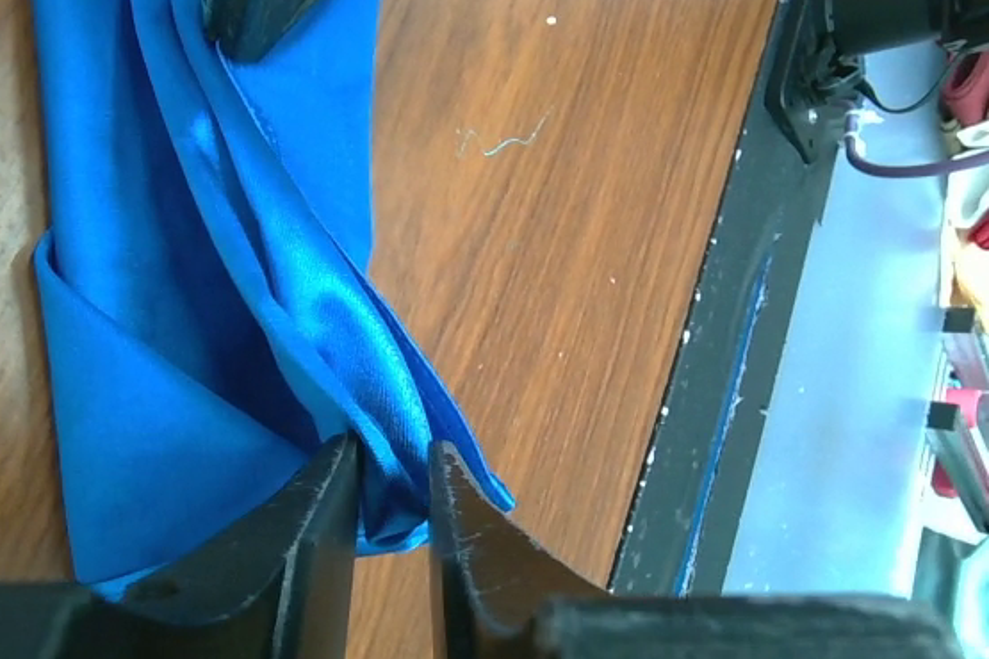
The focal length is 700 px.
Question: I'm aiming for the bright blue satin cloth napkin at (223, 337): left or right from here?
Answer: To line up with the bright blue satin cloth napkin at (223, 337), the gripper must shift left.

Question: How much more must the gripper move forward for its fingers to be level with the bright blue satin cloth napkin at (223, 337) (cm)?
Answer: The gripper's remaining advance to be level with the bright blue satin cloth napkin at (223, 337) is 3.3 cm.

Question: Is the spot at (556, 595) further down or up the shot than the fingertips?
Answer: In the shot, the spot at (556, 595) appears further down.

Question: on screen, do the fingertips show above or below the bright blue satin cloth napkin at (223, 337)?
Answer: In the image, the fingertips are below the bright blue satin cloth napkin at (223, 337).

